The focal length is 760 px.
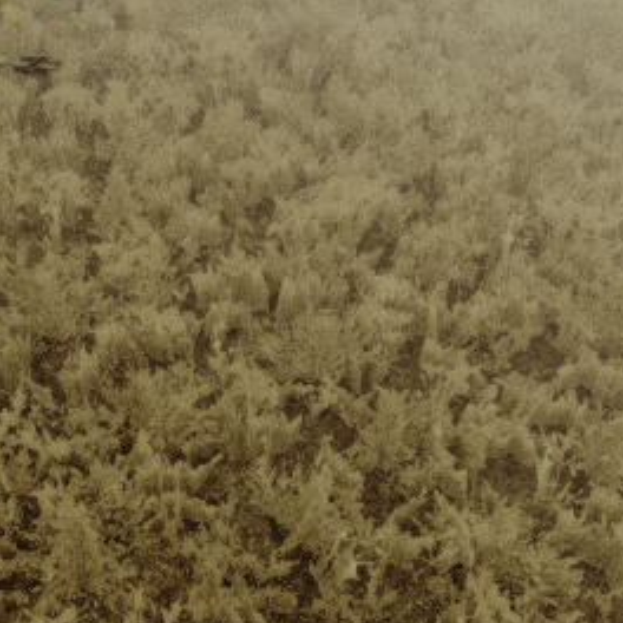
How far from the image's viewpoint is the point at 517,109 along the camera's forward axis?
6.60 metres

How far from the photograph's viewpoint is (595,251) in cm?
562

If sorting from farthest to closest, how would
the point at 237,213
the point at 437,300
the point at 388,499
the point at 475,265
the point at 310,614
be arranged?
the point at 237,213 → the point at 475,265 → the point at 437,300 → the point at 388,499 → the point at 310,614

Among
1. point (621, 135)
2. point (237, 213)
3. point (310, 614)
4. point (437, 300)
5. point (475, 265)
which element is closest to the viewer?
point (310, 614)

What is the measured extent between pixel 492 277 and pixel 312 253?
4.10 ft

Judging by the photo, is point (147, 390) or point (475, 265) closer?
point (147, 390)

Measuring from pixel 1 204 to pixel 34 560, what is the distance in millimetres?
2892

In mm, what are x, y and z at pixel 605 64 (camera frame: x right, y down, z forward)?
(2736, -2365, 7372)

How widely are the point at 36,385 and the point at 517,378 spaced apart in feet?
9.36

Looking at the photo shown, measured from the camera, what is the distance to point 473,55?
7595 millimetres

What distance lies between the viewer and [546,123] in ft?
21.9

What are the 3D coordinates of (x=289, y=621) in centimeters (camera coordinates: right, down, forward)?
(-14, 152, 388)

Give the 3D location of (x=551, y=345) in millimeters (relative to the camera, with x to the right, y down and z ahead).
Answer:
(1597, 208, 5417)

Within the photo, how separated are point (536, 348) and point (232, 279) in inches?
83.6

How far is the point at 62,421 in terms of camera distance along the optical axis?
14.6 feet

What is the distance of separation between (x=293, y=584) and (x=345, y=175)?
3288 mm

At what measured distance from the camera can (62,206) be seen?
5.45 meters

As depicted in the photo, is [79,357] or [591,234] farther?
[591,234]

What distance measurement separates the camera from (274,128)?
22.5 feet

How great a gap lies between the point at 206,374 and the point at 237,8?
481cm

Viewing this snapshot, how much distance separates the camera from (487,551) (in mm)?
4009

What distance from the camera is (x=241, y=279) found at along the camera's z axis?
5.14m

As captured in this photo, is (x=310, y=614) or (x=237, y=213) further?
(x=237, y=213)
